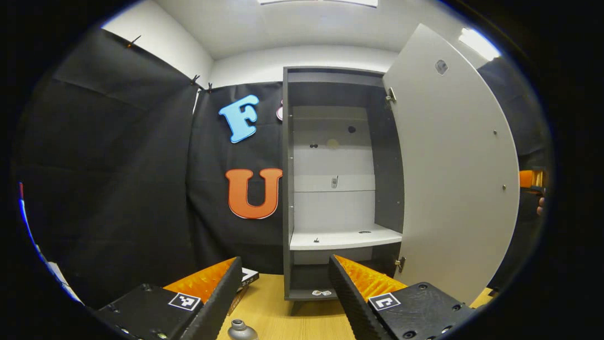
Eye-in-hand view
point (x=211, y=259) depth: 753 mm
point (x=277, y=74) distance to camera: 1232 mm
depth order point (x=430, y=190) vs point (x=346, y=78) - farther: point (x=346, y=78)
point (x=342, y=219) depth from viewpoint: 680 mm
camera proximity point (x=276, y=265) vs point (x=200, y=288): point (x=200, y=288)
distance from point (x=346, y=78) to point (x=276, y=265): 956 mm
